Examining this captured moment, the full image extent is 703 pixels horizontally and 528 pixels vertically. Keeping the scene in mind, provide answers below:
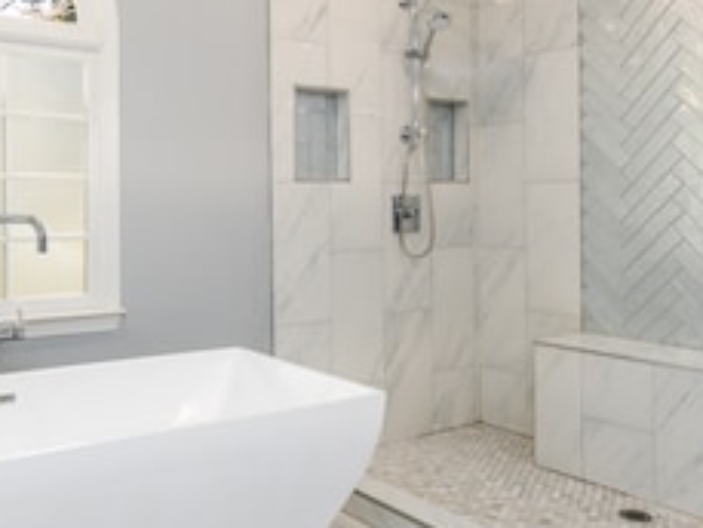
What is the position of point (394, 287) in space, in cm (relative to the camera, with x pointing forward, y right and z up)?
(383, 20, -10)

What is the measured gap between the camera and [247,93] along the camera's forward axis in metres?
3.26

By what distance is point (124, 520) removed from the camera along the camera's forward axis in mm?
1865

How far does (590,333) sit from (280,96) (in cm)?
179

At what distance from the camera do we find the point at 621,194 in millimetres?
3541

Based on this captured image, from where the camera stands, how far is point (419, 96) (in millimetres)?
3834

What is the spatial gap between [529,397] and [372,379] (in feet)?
2.67

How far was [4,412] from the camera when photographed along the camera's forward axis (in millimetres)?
2413

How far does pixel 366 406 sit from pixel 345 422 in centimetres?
8

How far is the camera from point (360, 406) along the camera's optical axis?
224 cm

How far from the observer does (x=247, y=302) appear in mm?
3337

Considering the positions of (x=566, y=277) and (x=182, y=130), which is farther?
(x=566, y=277)

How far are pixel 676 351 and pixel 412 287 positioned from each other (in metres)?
1.21

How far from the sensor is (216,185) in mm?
3195

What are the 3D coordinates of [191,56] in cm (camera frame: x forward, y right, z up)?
(308, -66, 86)

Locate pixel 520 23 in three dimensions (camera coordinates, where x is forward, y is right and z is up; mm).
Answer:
(3879, 837, 1227)

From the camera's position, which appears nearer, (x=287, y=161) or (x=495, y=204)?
(x=287, y=161)

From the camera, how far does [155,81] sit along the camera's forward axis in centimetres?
299

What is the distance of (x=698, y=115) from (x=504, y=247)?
115cm

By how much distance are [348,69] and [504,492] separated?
6.43 feet
